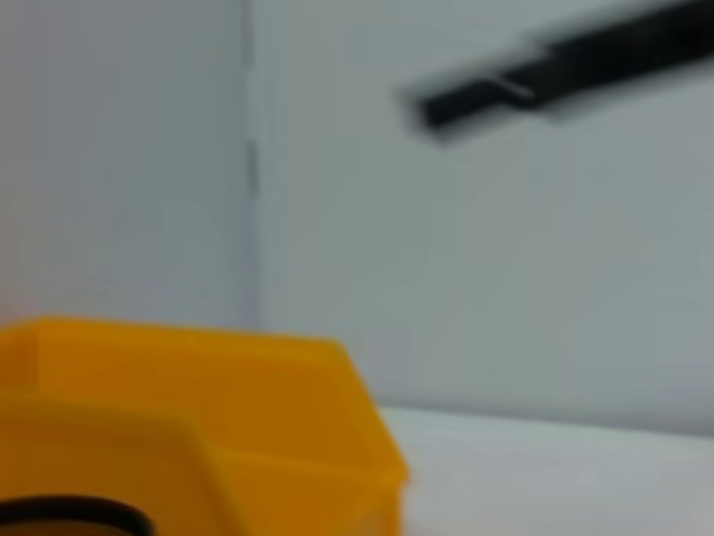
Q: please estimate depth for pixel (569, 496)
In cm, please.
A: 69.9 centimetres
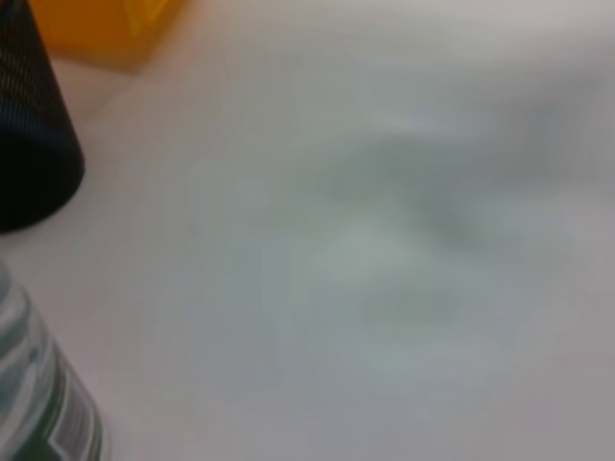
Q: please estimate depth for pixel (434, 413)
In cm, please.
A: 22.9 centimetres
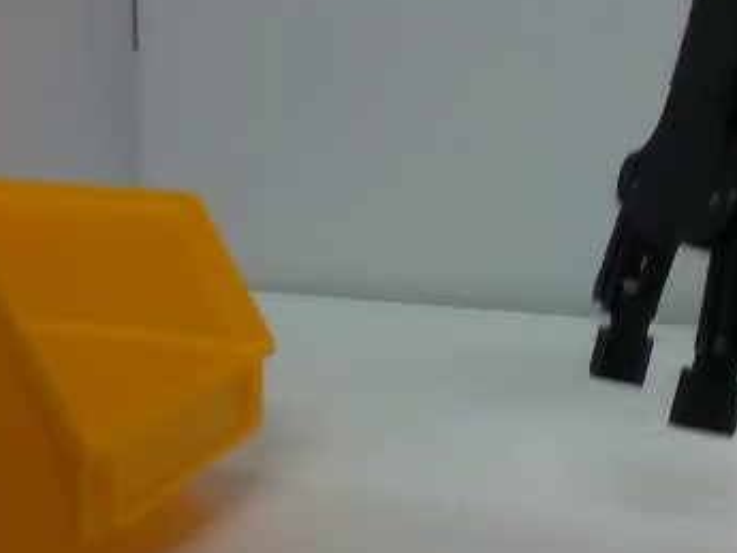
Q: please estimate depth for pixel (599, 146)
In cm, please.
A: 79.7 centimetres
